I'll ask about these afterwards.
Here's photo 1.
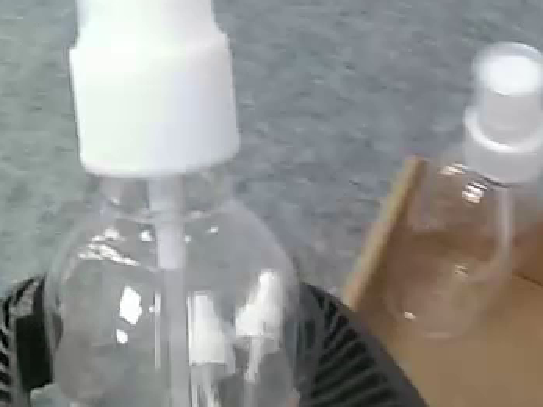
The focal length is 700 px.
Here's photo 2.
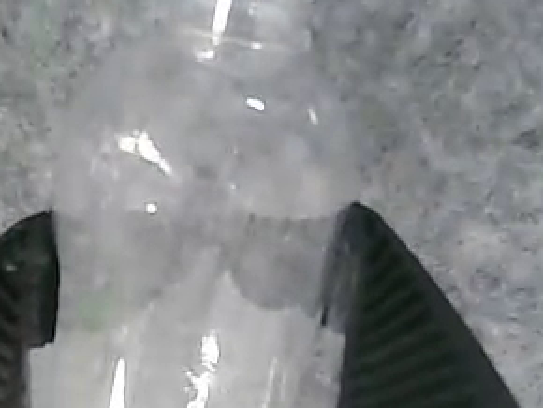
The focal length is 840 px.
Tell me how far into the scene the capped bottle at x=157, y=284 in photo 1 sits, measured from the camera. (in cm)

~11.1 cm

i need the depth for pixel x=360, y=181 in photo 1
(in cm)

~42.0 cm

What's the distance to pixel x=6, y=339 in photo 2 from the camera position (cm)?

~10.5 cm

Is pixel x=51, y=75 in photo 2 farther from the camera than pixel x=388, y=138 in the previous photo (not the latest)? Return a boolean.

false

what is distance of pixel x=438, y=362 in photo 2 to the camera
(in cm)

~10.4 cm

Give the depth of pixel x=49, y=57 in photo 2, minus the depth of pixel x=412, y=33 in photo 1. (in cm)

-35.3 cm

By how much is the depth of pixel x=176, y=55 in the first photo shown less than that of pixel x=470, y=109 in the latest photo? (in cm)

3.1 cm

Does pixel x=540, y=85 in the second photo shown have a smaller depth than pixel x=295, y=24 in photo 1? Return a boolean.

true

